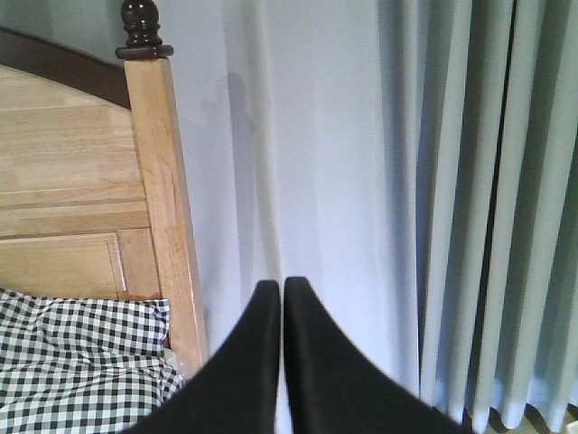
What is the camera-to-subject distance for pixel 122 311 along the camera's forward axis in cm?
84.0

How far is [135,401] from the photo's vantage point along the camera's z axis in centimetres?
68.8

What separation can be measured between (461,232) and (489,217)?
74 mm

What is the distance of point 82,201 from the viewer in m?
0.812

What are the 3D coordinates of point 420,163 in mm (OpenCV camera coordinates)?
(312, -75, 999)

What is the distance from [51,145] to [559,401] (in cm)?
135.1

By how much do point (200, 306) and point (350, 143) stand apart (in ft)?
1.446

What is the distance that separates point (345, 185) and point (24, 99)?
598 millimetres

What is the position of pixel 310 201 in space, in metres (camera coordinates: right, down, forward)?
(0.062, 0.008, 0.915)

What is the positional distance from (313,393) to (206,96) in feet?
2.846

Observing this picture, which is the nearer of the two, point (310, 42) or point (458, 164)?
point (310, 42)

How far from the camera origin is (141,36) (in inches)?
28.46

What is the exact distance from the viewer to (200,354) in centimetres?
89.4

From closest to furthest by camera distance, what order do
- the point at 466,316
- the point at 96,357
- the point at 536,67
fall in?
the point at 96,357
the point at 536,67
the point at 466,316

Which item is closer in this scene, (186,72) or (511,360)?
(186,72)

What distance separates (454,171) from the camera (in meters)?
0.992

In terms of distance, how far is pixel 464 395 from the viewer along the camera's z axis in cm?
120.9

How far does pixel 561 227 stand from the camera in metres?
1.101

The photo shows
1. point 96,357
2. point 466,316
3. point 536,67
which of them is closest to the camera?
point 96,357

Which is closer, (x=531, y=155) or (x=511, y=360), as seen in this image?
(x=531, y=155)

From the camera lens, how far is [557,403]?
3.894 ft

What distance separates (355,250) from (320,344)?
2.855ft

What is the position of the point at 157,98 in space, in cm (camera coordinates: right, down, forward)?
(-20.2, -16.4, 74.3)
